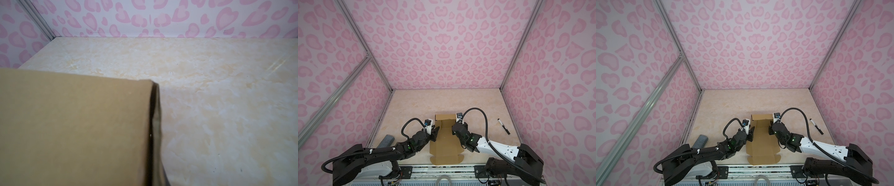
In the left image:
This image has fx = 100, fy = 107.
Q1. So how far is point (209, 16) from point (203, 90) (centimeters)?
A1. 31.6 cm

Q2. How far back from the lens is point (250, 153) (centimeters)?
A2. 20.8 cm

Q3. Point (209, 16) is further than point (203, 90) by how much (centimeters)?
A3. 11.7 cm

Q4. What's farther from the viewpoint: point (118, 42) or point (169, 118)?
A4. point (118, 42)

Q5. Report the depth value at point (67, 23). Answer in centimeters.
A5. 55.3 cm

